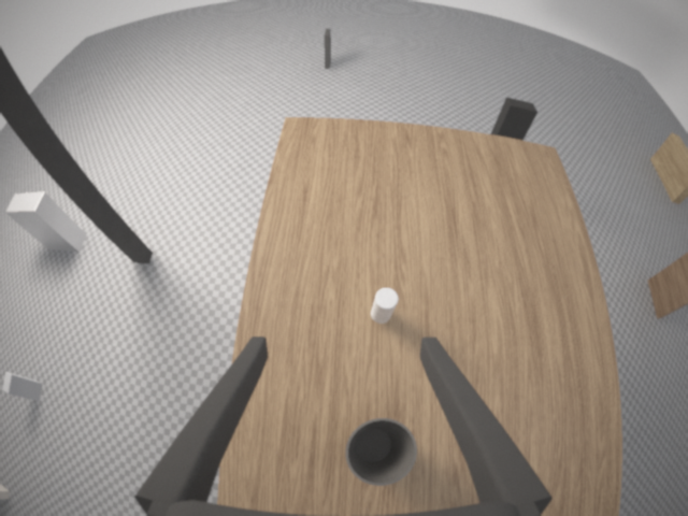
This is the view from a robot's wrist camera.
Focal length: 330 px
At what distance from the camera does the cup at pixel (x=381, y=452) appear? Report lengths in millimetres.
418

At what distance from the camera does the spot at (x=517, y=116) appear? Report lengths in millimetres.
1215

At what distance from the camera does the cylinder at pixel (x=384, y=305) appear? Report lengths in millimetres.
449

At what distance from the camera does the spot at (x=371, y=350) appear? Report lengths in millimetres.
493

